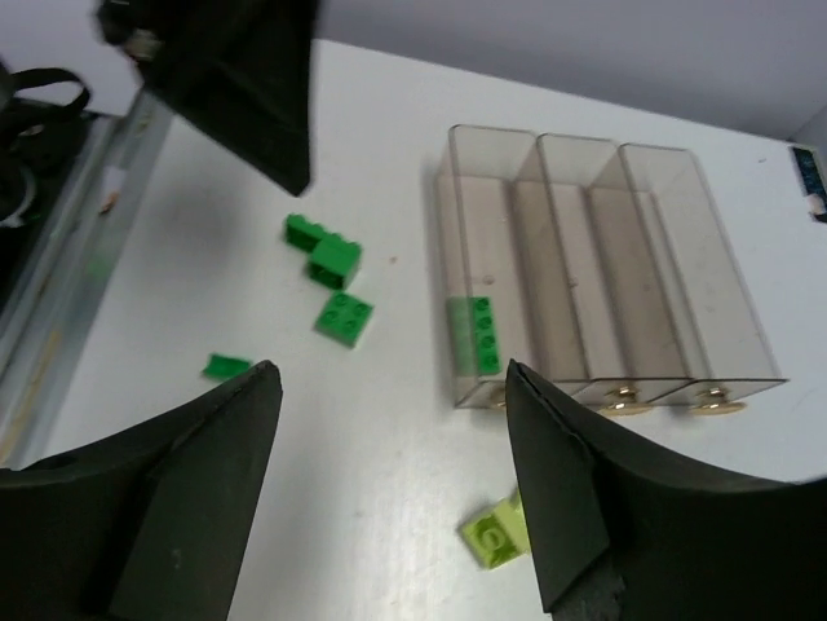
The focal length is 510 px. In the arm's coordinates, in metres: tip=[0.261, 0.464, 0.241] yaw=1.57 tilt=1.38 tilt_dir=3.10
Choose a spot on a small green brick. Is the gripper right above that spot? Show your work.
Small green brick: at (343, 320)
Spot straight below the gripper: (333, 491)
Error right in the image: about -0.004 m
Error up in the image: about 0.117 m
Image right, in the arm's axes = (cos(yaw), sin(yaw)) = (cos(1.57), sin(1.57)) = (0.001, 1.000)
Image up, in the arm's axes = (-sin(yaw), cos(yaw)) = (-1.000, 0.001)
Move = error right * image right + error up * image up = -0.004 * (0.001, 1.000) + 0.117 * (-1.000, 0.001) = (-0.117, -0.004) m
Target = tip + move = (0.261, 0.464) + (-0.117, -0.004) = (0.144, 0.460) m
Length of the move = sqrt((-0.117)^2 + (-0.004)^2) = 0.117 m
Lined up (within 0.02 m)? 0.117 >= 0.02, so no
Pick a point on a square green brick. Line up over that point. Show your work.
Square green brick: at (334, 259)
Spot straight below the gripper: (333, 491)
Error right in the image: about -0.015 m
Error up in the image: about 0.161 m
Image right, in the arm's axes = (cos(yaw), sin(yaw)) = (cos(1.57), sin(1.57)) = (0.001, 1.000)
Image up, in the arm's axes = (-sin(yaw), cos(yaw)) = (-1.000, 0.001)
Move = error right * image right + error up * image up = -0.015 * (0.001, 1.000) + 0.161 * (-1.000, 0.001) = (-0.161, -0.015) m
Target = tip + move = (0.261, 0.464) + (-0.161, -0.015) = (0.100, 0.449) m
Length of the move = sqrt((-0.161)^2 + (-0.015)^2) = 0.162 m
Lined up before the move (within 0.02 m)? 0.162 >= 0.02, so no
